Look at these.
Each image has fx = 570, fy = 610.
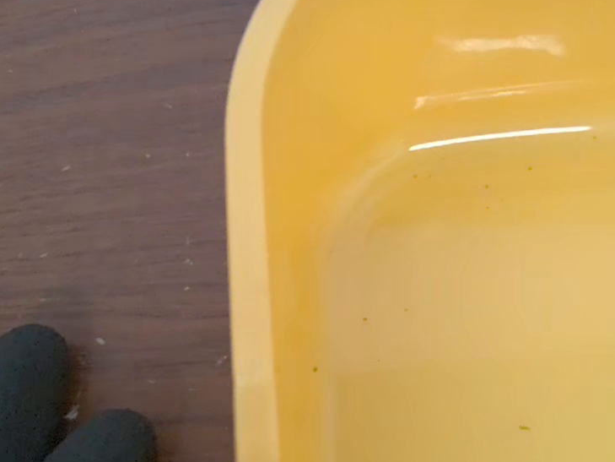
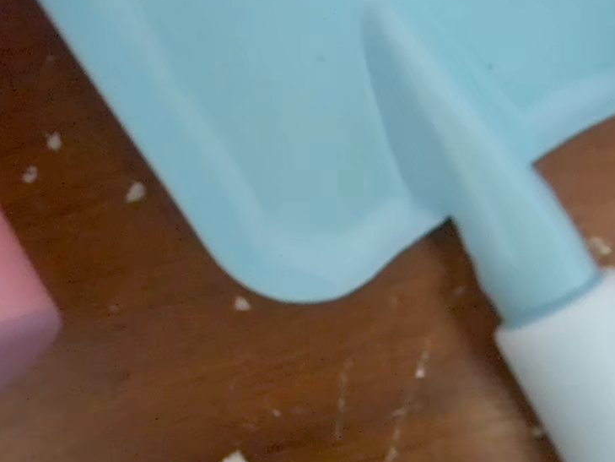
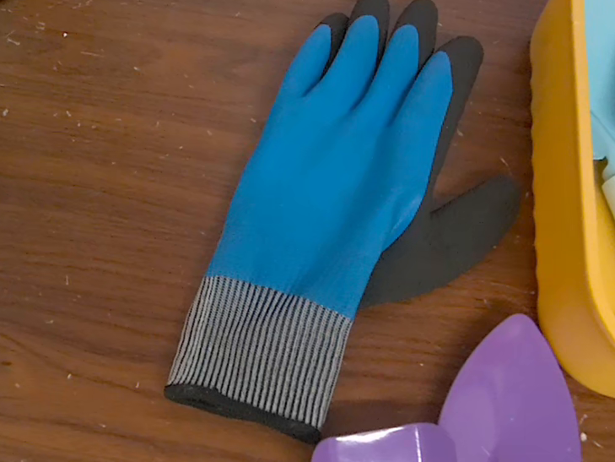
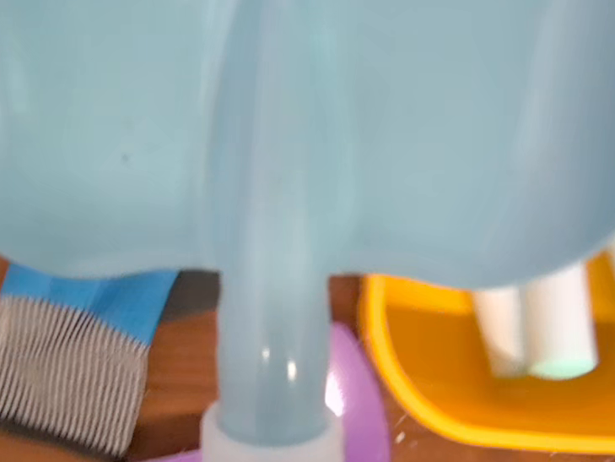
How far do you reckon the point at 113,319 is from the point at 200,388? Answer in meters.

0.055 meters

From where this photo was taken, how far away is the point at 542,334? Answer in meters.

0.258 meters

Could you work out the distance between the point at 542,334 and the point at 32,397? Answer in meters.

0.233 meters

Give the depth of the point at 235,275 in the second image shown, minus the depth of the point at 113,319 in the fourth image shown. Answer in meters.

-0.159 meters

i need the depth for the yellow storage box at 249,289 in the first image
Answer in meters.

0.084 meters

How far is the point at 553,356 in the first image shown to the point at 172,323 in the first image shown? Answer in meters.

0.096 meters

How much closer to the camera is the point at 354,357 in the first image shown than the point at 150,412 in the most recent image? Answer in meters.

0.127 meters

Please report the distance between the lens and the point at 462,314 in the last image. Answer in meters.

0.296 meters

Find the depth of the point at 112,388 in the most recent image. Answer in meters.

0.247 meters

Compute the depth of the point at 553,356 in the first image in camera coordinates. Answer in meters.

0.140 meters

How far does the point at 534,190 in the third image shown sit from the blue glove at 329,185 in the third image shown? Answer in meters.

0.111 meters

